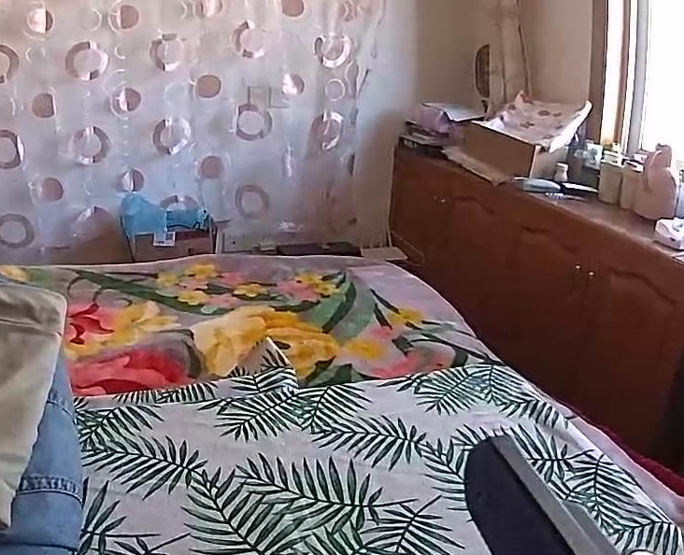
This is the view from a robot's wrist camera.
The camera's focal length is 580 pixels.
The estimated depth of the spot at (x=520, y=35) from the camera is 6.9 feet.
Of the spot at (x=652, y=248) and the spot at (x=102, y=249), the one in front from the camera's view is the spot at (x=652, y=248).
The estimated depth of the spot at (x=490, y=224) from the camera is 6.4 feet.
